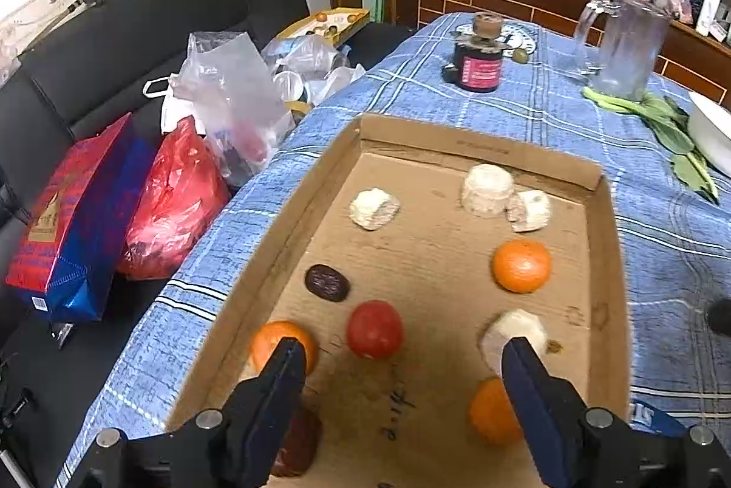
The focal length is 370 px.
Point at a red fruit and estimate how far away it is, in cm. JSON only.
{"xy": [374, 329], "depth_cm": 18.0}
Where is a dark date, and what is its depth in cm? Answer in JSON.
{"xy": [326, 283], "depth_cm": 20.9}
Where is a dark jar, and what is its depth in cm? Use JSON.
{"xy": [477, 64], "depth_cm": 36.8}
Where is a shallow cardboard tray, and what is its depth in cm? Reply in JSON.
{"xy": [611, 261], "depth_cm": 21.6}
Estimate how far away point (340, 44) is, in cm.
95.1
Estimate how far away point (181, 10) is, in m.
0.72
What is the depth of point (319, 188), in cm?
25.2
